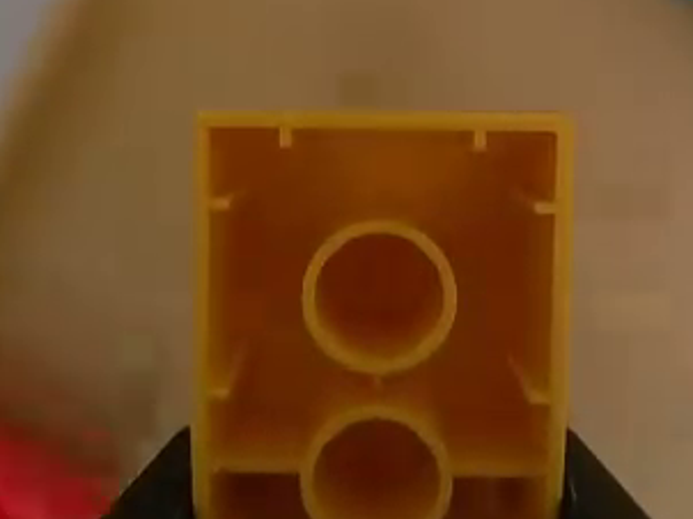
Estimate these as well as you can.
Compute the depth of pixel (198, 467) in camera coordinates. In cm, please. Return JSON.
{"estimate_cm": 8.1}
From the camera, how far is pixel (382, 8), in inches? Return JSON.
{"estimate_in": 4.5}
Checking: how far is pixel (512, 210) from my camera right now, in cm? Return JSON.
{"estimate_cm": 8.1}
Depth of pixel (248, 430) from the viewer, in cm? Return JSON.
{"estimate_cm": 8.1}
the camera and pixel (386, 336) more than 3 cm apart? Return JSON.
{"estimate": true}
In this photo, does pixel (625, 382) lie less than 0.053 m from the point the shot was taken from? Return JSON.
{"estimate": false}
